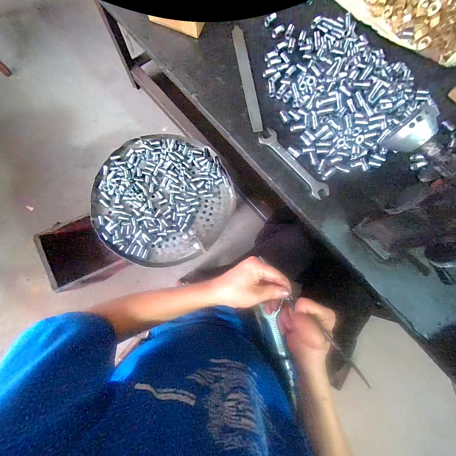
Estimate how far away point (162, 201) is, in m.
0.54
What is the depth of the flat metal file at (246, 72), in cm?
41.3
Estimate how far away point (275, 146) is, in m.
0.39
